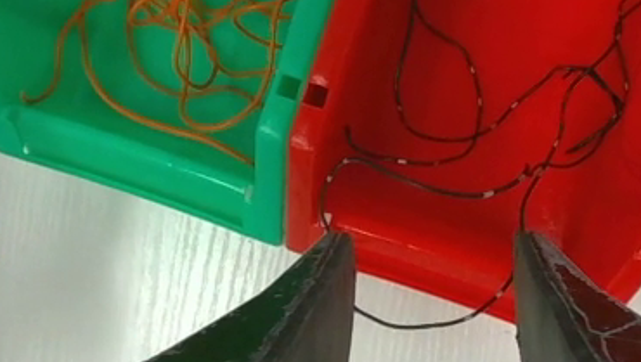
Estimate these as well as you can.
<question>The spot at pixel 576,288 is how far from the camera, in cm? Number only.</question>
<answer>10.4</answer>
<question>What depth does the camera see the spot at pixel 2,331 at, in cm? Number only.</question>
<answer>34.3</answer>
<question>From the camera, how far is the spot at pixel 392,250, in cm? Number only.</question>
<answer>26.6</answer>
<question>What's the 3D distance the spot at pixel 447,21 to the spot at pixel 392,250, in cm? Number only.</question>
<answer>10.0</answer>
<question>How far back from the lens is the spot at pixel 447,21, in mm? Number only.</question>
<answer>302</answer>
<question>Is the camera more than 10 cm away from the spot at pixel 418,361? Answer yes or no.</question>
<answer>Yes</answer>
